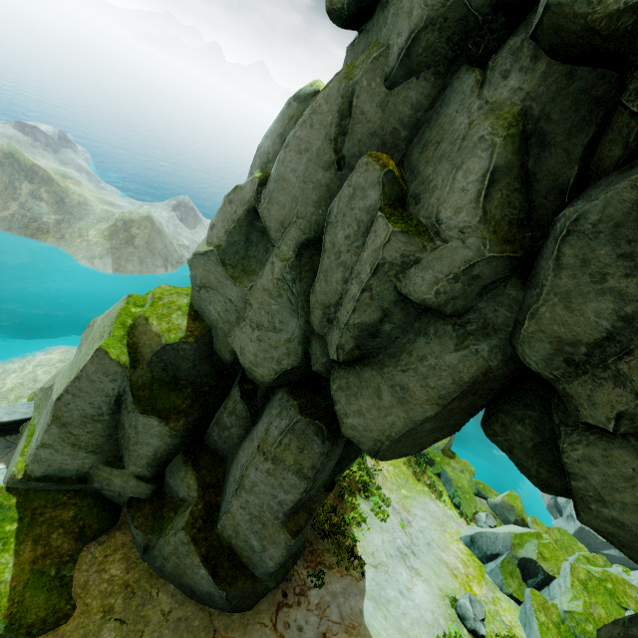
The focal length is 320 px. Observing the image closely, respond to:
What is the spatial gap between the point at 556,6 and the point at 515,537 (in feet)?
66.0

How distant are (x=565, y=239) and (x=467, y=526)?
22.0m

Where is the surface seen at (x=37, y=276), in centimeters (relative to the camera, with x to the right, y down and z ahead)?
(-2919, -439, 3306)

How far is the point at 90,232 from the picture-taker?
122 feet

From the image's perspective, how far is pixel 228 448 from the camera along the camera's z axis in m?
10.3

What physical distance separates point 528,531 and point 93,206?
166 ft

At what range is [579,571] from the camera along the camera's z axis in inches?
564

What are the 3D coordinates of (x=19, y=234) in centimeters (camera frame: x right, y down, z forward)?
(-3246, -913, 3456)

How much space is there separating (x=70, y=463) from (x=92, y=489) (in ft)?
4.48

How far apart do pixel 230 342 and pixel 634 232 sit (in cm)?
786

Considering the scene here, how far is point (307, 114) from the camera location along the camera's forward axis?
566cm

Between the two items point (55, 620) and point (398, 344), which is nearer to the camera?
point (398, 344)

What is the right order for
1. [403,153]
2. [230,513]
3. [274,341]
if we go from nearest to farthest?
[403,153] < [274,341] < [230,513]

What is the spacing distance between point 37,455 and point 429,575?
1476 centimetres

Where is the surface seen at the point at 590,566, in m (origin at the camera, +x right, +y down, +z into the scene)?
(12.80, 11.67, 15.03)

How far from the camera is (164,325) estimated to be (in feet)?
30.7

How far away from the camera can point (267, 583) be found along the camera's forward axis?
9.54 meters

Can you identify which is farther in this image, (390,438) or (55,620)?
(55,620)

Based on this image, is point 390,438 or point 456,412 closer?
point 456,412

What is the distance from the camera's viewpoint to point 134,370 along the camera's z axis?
29.5ft

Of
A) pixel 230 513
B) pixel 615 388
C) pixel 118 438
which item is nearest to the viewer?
pixel 615 388

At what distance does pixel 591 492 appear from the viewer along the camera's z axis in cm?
381

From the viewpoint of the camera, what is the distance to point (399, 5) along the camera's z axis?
4.61 meters
